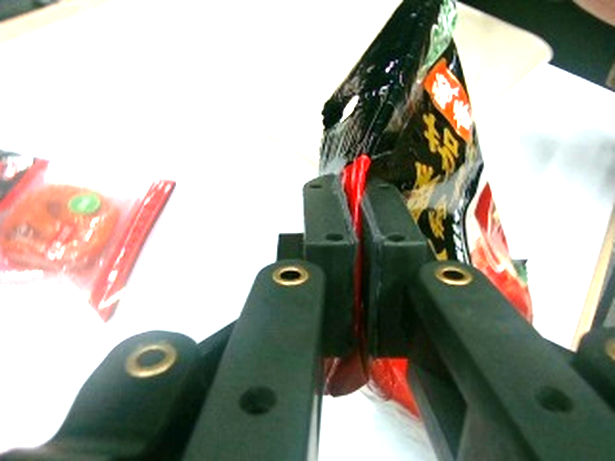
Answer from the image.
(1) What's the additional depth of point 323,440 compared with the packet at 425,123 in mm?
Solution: 79
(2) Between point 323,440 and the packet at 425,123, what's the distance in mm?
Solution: 159
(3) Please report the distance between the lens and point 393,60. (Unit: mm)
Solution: 116
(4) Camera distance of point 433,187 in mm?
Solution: 137
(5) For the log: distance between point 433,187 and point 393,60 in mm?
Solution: 43
